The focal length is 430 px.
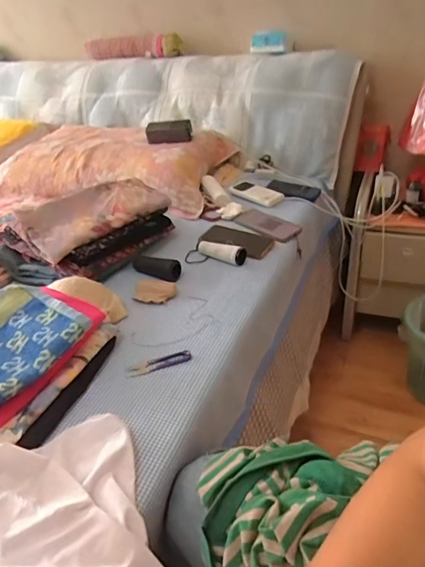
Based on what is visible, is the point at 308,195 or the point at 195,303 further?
the point at 308,195

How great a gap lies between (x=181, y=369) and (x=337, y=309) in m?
0.82

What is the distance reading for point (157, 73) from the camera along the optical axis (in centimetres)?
142.8

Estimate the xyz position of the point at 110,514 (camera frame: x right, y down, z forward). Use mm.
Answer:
(-110, 251, 467)

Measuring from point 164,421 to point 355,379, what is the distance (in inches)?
32.77

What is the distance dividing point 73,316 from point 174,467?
0.26 m

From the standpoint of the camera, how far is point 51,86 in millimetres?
1654

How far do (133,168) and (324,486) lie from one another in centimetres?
94.3

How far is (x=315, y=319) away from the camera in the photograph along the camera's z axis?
115.5 centimetres

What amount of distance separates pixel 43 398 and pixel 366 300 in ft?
3.33

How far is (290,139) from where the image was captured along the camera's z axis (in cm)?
133.5

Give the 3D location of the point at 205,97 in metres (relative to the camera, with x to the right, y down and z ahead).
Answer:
(-0.023, -0.627, 1.446)

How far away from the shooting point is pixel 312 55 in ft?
4.06

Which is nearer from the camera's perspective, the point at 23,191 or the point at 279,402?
the point at 279,402

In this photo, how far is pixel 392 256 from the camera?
47.67 inches

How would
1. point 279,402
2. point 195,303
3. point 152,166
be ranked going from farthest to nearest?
1. point 152,166
2. point 279,402
3. point 195,303

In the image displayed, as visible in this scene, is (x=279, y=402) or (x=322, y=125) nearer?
(x=279, y=402)

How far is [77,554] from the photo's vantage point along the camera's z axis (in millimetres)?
429

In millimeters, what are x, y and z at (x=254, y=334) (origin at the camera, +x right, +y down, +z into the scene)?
(78, 95, 805)

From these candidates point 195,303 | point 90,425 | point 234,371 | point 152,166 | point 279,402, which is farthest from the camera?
point 152,166

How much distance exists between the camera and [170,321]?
0.76 meters

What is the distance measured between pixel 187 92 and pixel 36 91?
637 millimetres

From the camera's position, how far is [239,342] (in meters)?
0.74
